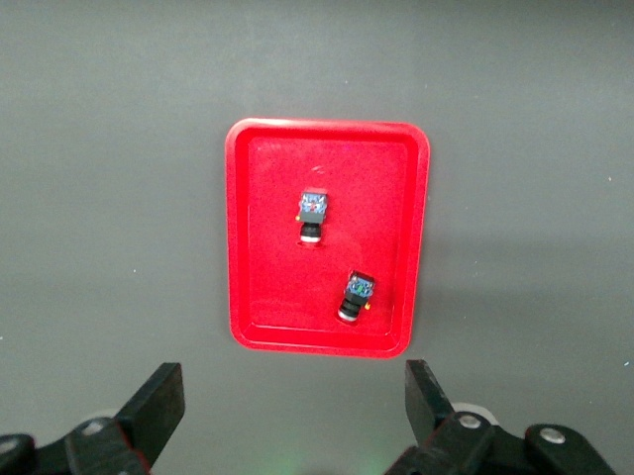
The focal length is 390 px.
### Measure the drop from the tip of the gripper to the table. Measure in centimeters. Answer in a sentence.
To bring its tips level with the table, the hand must descend 39.1 centimetres.

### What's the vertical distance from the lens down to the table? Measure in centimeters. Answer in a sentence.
The lens's height over the table is 53.4 centimetres.

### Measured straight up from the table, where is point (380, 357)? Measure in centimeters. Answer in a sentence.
Point (380, 357) is 2.4 centimetres above the table.

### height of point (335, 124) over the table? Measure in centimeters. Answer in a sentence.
Point (335, 124) is 1.6 centimetres above the table.

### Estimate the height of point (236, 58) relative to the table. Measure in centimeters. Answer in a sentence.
Relative to the table, the height of point (236, 58) is 0.0 centimetres.

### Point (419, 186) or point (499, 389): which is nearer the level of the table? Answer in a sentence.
The one that's lower is point (499, 389).

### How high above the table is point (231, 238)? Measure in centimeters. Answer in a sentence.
Measured up from the table, point (231, 238) is at 2.3 centimetres.

